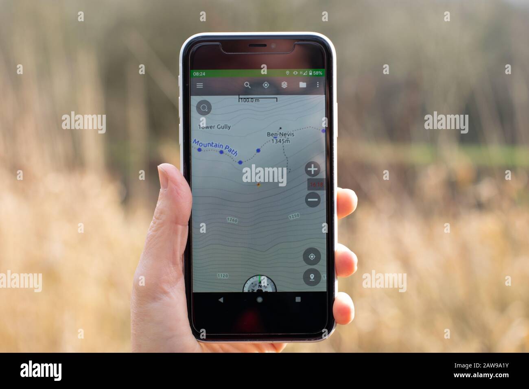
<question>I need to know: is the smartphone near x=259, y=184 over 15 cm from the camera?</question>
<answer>yes</answer>
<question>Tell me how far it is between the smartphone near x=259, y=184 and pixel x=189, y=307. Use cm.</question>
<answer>about 6.8 cm</answer>
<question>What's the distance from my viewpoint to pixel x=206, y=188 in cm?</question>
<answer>about 32.3 cm</answer>
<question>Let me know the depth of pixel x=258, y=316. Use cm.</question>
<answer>about 32.0 cm</answer>
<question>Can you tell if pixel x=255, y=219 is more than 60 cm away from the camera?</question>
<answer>no</answer>
